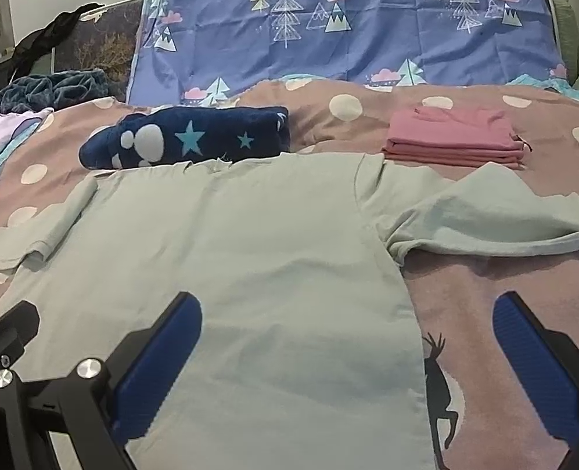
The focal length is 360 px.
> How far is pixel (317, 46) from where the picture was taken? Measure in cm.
The camera is 99.5cm from pixel (317, 46).
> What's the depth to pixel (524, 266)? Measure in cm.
It's about 26.2cm away.
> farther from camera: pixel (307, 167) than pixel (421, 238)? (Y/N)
Y
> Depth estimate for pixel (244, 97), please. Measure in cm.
Pixel (244, 97) sits about 81.5cm away.
